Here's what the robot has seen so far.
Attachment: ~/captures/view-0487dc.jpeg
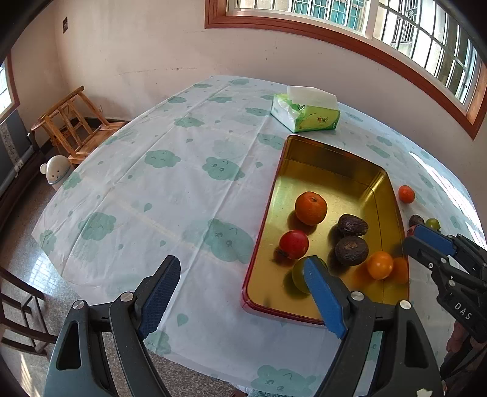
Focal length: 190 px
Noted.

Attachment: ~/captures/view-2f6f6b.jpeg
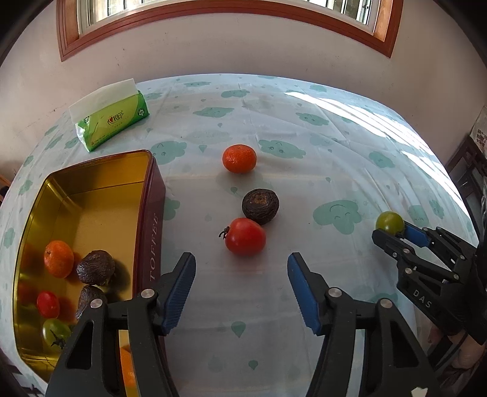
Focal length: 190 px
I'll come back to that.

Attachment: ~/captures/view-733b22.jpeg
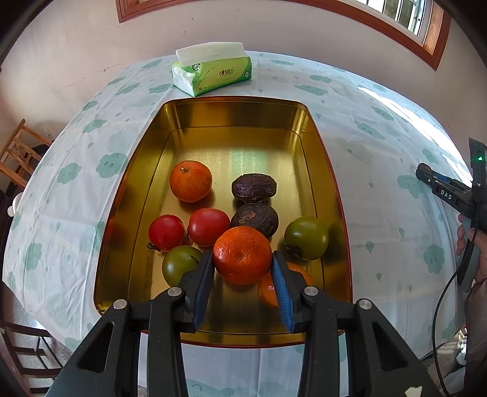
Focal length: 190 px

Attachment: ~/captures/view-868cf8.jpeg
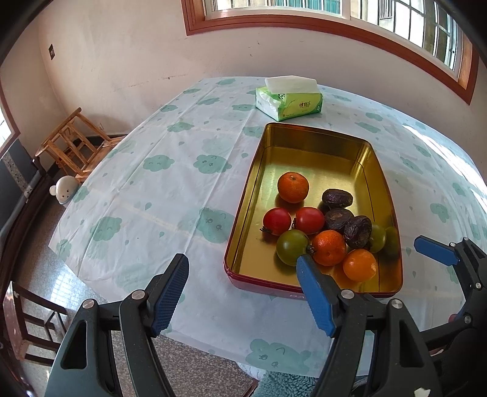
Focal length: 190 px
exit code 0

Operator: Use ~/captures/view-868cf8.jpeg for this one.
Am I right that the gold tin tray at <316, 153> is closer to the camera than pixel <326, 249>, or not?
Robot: No
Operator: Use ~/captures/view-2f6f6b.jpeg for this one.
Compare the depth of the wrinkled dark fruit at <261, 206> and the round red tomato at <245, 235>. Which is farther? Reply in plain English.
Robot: The wrinkled dark fruit, it's more distant.
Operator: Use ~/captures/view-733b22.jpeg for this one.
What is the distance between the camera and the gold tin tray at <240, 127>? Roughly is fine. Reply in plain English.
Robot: Maybe 235 millimetres.
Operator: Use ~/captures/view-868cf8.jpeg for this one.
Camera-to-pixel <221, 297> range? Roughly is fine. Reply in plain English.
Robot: Estimated at 179 millimetres.
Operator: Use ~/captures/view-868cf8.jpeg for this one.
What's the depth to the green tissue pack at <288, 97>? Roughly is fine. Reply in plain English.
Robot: Roughly 331 millimetres.
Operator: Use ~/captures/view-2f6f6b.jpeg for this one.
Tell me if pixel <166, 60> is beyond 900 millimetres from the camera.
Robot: No
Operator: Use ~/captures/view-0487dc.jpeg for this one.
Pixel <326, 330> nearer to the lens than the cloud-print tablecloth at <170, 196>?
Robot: Yes
